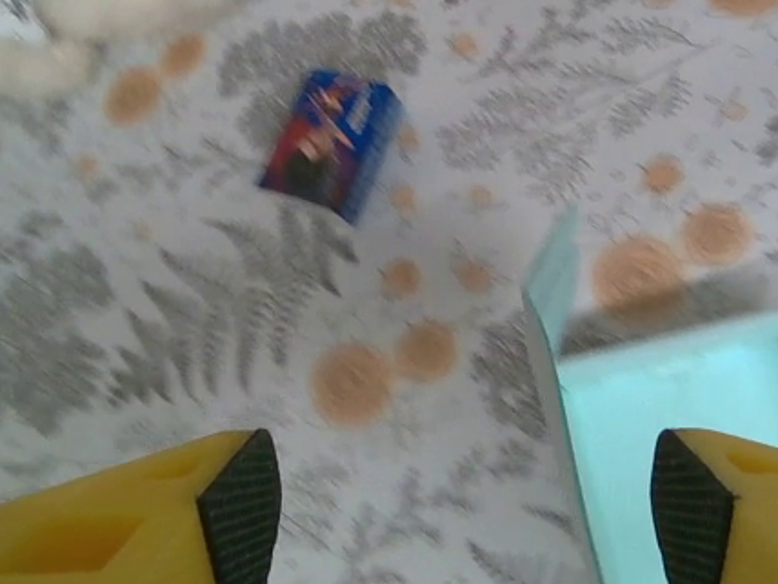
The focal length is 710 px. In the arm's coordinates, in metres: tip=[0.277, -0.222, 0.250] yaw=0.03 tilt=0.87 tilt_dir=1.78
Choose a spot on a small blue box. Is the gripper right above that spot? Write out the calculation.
Small blue box: pixel (333, 140)
Where the gripper would land: (574, 487)
Error right in the picture: about -0.108 m
Error up in the picture: about 0.165 m
Picture right, in the arm's axes = (cos(yaw), sin(yaw)) = (cos(0.03), sin(0.03)) = (1.000, 0.030)
Picture up, in the arm's axes = (-sin(yaw), cos(yaw)) = (-0.030, 1.000)
Move = error right * picture right + error up * picture up = -0.108 * (1.000, 0.030) + 0.165 * (-0.030, 1.000) = (-0.113, 0.162) m
Target = tip + move = (0.277, -0.222) + (-0.113, 0.162) = (0.164, -0.060) m
Length of the move = sqrt((-0.113)^2 + 0.162^2) = 0.198 m
Lined up (within 0.02 m)? 0.198 >= 0.02, so no
